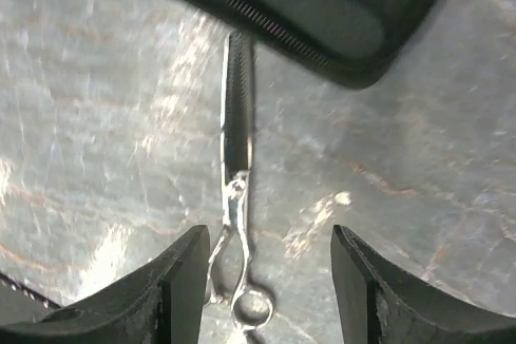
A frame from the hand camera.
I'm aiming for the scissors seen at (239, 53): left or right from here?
Left
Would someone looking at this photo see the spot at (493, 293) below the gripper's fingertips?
Yes
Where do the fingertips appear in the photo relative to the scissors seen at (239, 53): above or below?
Below
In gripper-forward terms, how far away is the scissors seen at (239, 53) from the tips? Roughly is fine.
About 7 cm
